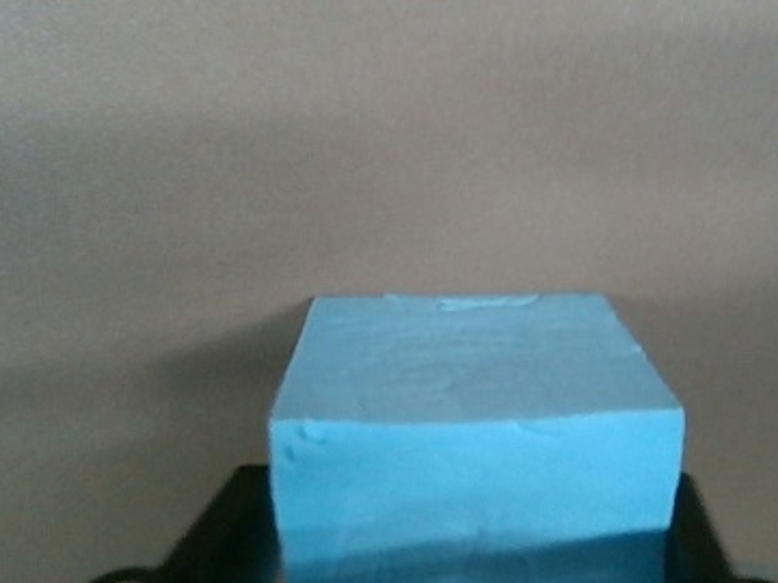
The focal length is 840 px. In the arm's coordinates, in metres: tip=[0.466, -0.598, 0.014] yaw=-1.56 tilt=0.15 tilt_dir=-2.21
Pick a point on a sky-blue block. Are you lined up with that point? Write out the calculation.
Sky-blue block: at (478, 450)
Spot straight below the gripper: (464, 537)
Offset right in the picture ≈ 0.001 m
Offset up in the picture ≈ 0.036 m
Picture right, in the arm's axes = (cos(yaw), sin(yaw)) = (cos(-1.56), sin(-1.56)) = (0.011, -1.000)
Picture up, in the arm's axes = (-sin(yaw), cos(yaw)) = (1.000, 0.011)
Move = offset right * picture right + offset up * picture up = 0.001 * (0.011, -1.000) + 0.036 * (1.000, 0.011) = (0.036, -0.001) m
Goal = tip + move = (0.466, -0.598) + (0.036, -0.001) = (0.502, -0.599) m
Length of the move = sqrt(0.036^2 + (-0.001)^2) = 0.036 m
Lined up (within 0.02 m)? 0.036 >= 0.02, so no
